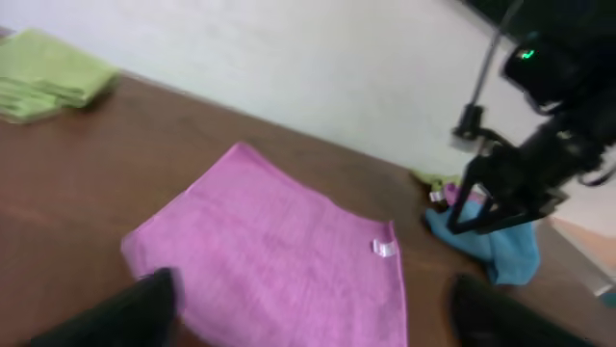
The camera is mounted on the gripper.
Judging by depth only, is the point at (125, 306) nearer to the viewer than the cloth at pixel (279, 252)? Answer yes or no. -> Yes.
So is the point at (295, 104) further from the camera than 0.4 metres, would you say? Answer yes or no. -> Yes.
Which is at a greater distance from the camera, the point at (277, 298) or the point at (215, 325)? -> The point at (277, 298).
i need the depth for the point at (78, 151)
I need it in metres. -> About 0.345 metres.
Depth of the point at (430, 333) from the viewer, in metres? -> About 0.394 metres.
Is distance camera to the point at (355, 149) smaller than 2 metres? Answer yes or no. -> Yes.
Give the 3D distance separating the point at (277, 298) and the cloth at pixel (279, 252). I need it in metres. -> About 0.065 metres.
